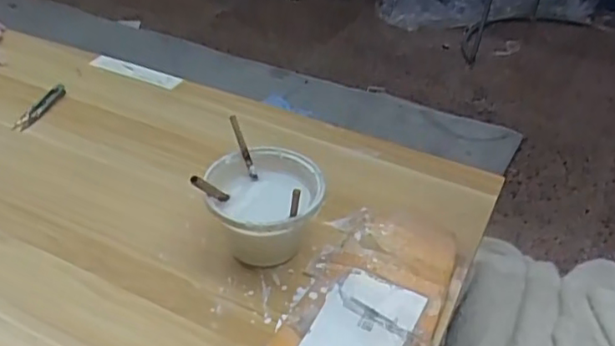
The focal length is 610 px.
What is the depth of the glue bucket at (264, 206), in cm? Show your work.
Endpoints: (204, 198), (324, 198)
Physical size: about 11.7 cm
Size in pixels = 324 - 204 = 120 px
Depth = focal length * physical size / size in pixels = 610 * 11.7 / 120 = 59.5 cm
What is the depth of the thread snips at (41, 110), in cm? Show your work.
Endpoints: (13, 129), (64, 85)
Physical size: about 8.8 cm
Size in pixels = sqrt((64 - 13)^2 + (129 - 85)^2) = 67 px
Depth = focal length * physical size / size in pixels = 610 * 8.8 / 67 = 80.1 cm
